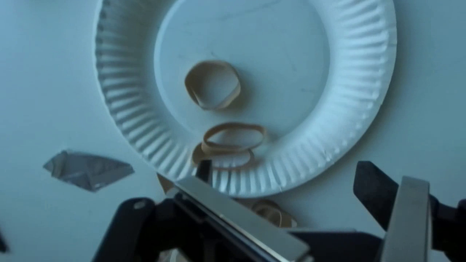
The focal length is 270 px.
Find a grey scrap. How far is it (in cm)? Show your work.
Pixel: (89, 170)
Opposite edges: (44, 163), (121, 178)
Span in pixels = √((121 − 44)² + (178 − 163)²) = 78 px
Real span ≈ 6.7 cm
Depth = focal length × real span / span in pixels = 270 × 6.7 / 78 = 23.2 cm
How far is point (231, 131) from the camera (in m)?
0.235
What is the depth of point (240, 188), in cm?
25.0
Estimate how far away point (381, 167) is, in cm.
24.9
